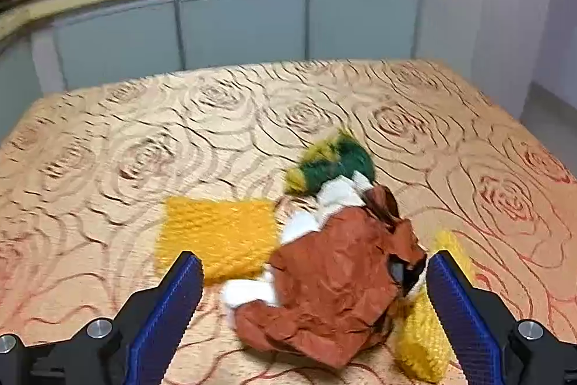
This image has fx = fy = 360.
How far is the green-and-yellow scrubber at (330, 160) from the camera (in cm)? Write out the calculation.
True size ≈ 6.4 cm
Endpoints: (289, 169), (367, 153)
Apparent size = √((367 - 289)² + (169 - 153)²) = 80 px
Distance = focal length · true size / apparent size = 360 · 6.4 / 80 = 28.8 cm
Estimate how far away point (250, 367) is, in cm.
17.0
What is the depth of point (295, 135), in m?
0.355
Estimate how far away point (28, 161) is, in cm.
31.2
